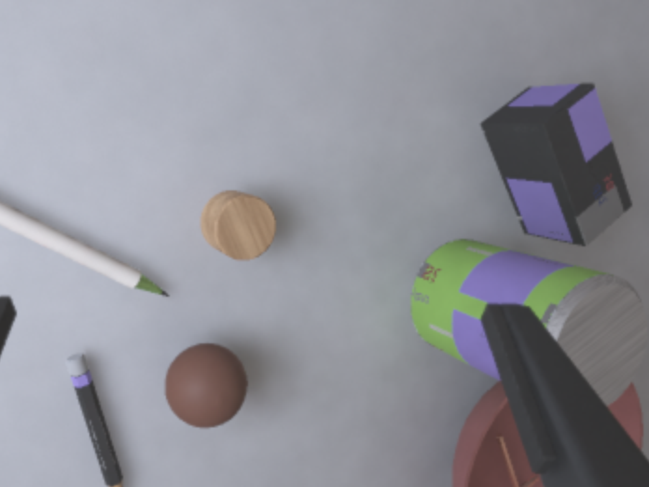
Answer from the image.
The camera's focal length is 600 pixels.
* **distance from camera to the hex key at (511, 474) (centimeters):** 45
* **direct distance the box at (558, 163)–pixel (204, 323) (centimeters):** 22
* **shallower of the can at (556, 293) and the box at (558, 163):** can
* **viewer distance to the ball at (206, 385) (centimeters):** 29
